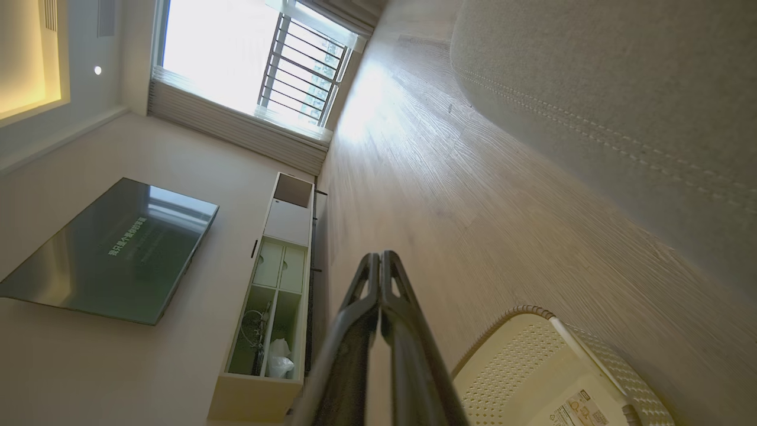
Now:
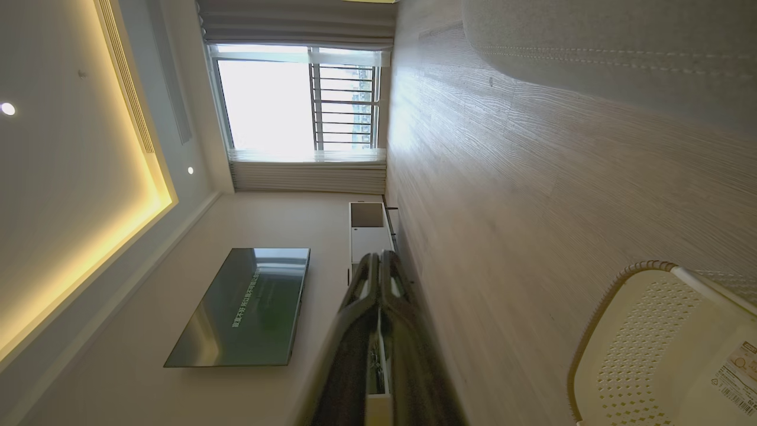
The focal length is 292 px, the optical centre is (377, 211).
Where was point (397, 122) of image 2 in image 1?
[352, 110]
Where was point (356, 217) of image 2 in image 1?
[281, 189]
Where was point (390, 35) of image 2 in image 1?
[372, 23]
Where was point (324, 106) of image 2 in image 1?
[282, 63]
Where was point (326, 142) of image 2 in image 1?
[272, 100]
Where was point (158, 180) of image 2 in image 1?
[50, 66]
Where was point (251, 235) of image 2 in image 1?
[150, 169]
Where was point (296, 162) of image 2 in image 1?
[232, 109]
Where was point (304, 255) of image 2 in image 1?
[209, 212]
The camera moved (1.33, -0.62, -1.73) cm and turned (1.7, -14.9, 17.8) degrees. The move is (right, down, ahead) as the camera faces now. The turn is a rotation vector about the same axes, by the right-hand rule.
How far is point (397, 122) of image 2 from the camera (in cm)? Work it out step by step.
In image 1: (352, 110)
Lens distortion: small
Without the rotation = (352, 110) rotated by (-1.7, 14.9, -17.8) degrees = (399, 120)
Shift in x = 399 - 397 = 2 px, too small to triangulate
Depth ~ 275.0 cm
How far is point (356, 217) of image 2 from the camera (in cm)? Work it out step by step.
In image 1: (281, 189)
Lens distortion: small
Without the rotation = (281, 189) rotated by (-1.7, 14.9, -17.8) degrees = (358, 216)
Shift in x = 358 - 356 = 2 px, too small to triangulate
Depth ~ 238.0 cm
